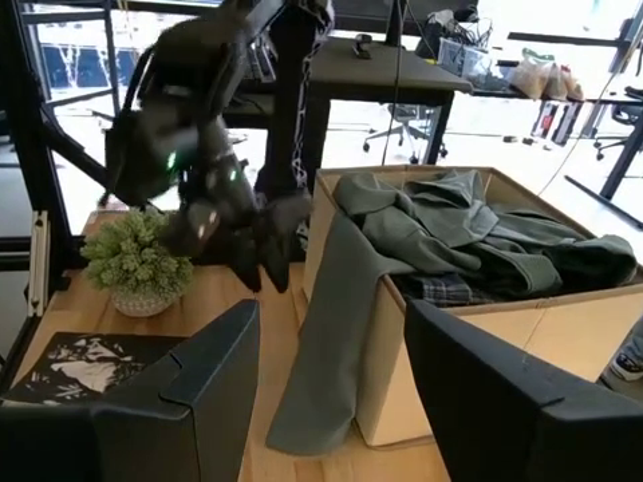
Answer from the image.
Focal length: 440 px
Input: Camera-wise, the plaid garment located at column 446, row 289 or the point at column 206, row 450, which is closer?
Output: point at column 206, row 450
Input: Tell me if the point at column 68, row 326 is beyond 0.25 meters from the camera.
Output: yes
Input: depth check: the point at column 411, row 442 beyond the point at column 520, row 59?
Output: no
